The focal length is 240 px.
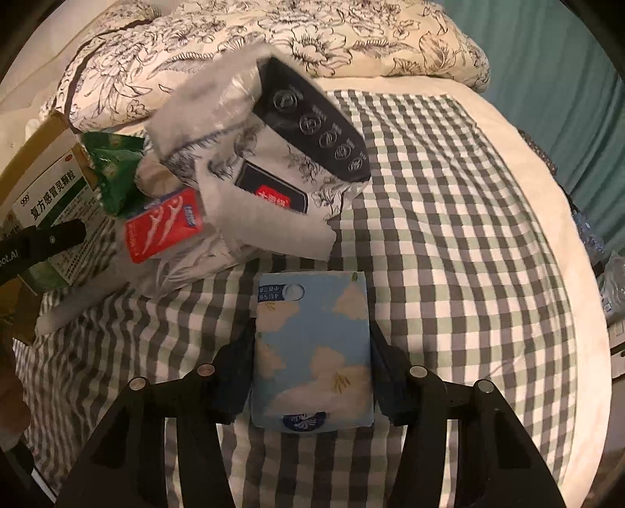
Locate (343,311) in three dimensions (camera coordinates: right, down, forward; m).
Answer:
(0.013, 0.021, 0.102)

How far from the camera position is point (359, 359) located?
0.301ft

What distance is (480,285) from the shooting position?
5.12 inches

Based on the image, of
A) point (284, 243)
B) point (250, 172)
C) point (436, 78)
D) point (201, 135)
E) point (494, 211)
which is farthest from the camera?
point (436, 78)

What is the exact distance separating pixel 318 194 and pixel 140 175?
4.91 inches

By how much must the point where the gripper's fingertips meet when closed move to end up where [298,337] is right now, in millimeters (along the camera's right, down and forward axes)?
(-7, -5, -33)

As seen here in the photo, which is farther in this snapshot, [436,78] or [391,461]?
[436,78]

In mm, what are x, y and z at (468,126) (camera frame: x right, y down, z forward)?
(183, -160, 205)

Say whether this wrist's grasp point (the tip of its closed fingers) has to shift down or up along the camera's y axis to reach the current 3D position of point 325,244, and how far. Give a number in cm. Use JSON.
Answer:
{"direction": "up", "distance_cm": 4.8}

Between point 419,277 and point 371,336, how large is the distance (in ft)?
0.200

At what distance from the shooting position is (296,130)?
9.9cm

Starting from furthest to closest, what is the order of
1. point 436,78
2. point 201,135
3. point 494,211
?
point 436,78 → point 494,211 → point 201,135

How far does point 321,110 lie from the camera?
0.307ft

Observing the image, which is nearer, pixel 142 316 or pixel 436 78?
pixel 142 316

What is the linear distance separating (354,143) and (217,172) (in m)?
0.075

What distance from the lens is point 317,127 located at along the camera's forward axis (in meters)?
0.101

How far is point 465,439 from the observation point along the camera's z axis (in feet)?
0.159

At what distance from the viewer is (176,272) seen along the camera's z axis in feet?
0.499

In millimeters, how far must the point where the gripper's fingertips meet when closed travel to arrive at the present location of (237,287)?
56

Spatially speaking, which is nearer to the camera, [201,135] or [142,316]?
[201,135]

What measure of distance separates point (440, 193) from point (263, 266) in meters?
0.148

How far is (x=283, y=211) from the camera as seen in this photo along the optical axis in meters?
0.129

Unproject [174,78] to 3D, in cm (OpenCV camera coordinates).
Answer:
(-24.3, -32.3, 27.8)

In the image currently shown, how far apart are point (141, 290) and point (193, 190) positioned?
0.301 ft

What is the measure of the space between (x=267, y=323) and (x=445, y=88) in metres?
0.487

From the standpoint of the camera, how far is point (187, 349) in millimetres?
126

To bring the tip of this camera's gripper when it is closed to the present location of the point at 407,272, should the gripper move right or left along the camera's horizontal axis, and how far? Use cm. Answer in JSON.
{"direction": "right", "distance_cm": 5.8}
